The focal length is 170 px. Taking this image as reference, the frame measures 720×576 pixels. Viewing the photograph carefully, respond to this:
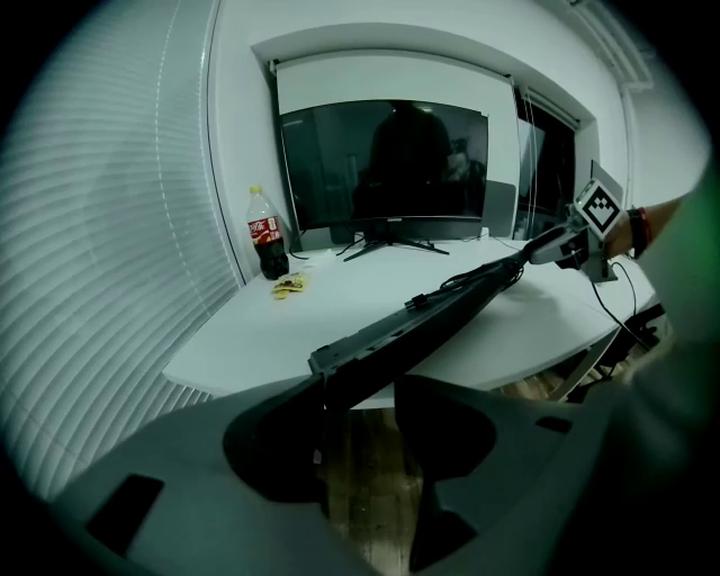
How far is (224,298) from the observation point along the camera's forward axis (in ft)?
1.382

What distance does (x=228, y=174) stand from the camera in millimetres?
385

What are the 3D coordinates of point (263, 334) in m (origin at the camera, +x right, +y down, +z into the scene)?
(-0.155, 0.074, 0.253)

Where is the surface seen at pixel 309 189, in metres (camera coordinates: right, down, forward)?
(-0.147, -0.303, 0.461)

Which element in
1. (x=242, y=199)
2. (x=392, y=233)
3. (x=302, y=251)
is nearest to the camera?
(x=242, y=199)

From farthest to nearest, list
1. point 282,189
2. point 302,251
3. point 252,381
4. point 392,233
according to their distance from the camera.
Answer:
point 282,189, point 302,251, point 392,233, point 252,381

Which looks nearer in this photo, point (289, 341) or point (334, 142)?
point (289, 341)

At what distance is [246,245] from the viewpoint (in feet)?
1.617

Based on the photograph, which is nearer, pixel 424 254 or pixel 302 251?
pixel 424 254

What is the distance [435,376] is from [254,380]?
214 mm

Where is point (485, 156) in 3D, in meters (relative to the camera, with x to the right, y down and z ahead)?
(0.395, -0.414, 0.376)

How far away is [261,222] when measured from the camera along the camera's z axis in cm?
37.0

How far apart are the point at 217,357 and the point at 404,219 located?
0.571 m

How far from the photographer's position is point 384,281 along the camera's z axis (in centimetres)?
37.5

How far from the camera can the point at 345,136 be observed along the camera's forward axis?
377 mm

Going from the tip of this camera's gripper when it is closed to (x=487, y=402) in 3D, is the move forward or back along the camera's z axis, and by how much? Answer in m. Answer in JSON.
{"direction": "back", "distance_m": 0.064}

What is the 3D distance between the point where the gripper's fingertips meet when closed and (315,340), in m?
0.144

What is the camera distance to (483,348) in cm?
18.3

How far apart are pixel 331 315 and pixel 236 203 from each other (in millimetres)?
489

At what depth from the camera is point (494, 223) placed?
58.9 cm

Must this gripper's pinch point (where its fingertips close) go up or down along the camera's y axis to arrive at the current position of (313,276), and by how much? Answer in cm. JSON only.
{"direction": "up", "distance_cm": 8.9}

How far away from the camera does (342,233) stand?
631 mm

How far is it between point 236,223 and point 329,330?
0.467m

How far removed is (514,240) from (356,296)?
823mm

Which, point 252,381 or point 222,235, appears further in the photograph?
point 222,235

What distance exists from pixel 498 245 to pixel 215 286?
97.8 centimetres

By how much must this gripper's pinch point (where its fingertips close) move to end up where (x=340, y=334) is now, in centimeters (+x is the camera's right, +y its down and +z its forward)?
(-3.5, 1.2, 13.1)
